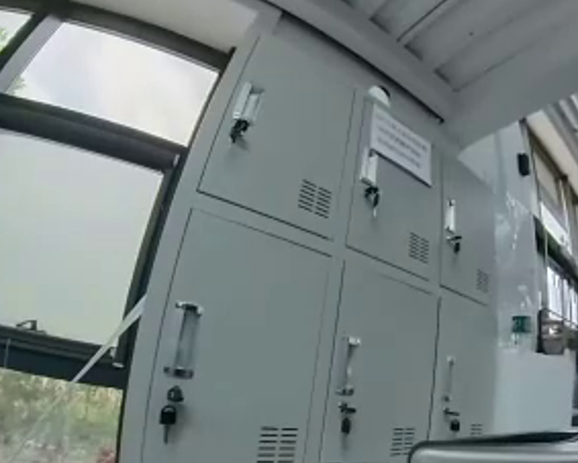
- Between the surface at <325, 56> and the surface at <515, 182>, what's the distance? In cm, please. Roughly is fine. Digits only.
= 182
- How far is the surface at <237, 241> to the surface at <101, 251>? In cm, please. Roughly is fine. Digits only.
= 90
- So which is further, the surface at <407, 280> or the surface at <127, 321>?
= surface at <127, 321>
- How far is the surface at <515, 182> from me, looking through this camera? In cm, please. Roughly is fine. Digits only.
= 218
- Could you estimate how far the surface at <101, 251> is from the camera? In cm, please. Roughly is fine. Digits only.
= 114
